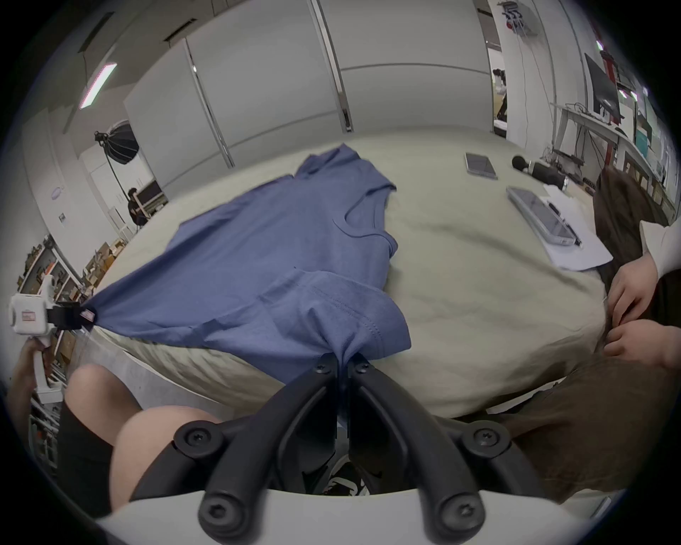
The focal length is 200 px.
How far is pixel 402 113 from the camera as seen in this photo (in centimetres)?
110.6

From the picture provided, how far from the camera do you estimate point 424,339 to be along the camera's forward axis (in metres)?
0.173

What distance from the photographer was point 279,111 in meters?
1.128

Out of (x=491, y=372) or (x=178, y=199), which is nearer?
(x=491, y=372)

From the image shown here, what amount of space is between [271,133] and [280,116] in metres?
0.149

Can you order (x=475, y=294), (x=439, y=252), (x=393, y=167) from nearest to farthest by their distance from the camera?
1. (x=475, y=294)
2. (x=439, y=252)
3. (x=393, y=167)

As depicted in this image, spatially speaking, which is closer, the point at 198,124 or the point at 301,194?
the point at 301,194

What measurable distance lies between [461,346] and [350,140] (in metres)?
0.853

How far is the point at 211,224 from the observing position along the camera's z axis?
0.412 meters

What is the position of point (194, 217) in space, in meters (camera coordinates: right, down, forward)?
(-0.467, -0.177, 0.521)

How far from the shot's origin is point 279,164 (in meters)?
0.679

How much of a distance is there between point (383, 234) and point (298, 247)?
11.8cm

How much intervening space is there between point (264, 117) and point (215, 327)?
63.17 inches

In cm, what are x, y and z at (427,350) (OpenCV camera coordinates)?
(8.1, 7.1, 16.6)

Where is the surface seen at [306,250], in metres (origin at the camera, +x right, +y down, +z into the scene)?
(-0.045, -0.030, 0.268)

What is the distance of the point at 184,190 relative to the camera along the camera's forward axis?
1.530 meters

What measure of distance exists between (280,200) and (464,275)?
37.1cm

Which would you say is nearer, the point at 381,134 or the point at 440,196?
the point at 440,196

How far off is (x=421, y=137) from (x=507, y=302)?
0.730m

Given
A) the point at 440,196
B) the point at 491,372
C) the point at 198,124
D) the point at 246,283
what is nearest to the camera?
the point at 491,372

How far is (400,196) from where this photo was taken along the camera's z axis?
33.4cm

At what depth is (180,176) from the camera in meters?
1.413

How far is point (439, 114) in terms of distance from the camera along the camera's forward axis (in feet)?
3.505
